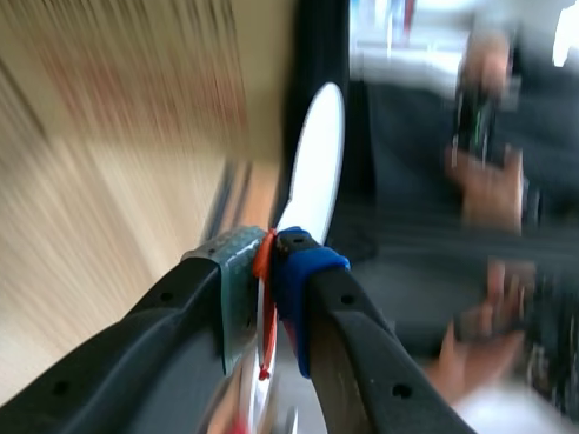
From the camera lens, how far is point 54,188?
205 mm

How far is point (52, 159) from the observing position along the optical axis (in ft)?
0.660

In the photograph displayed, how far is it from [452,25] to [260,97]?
2833 millimetres

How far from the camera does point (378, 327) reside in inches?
3.02

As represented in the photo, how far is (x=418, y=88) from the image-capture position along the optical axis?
2.896ft

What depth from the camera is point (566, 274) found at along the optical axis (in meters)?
0.781

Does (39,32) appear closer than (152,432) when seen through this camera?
No

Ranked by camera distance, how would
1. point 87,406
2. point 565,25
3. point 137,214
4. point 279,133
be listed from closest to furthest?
point 87,406 → point 279,133 → point 137,214 → point 565,25

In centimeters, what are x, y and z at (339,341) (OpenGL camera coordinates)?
(0.8, -2.0, -7.4)

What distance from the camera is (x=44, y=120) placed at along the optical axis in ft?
0.613

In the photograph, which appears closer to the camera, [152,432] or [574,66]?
[152,432]

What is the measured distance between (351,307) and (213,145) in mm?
109

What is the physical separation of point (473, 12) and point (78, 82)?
9.426 feet

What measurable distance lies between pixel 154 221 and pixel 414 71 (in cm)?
75.1

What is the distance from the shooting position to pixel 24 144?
0.184 metres

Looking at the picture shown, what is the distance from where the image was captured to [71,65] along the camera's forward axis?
15.9 cm

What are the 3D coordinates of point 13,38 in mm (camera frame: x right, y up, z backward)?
(-89, 58, -154)
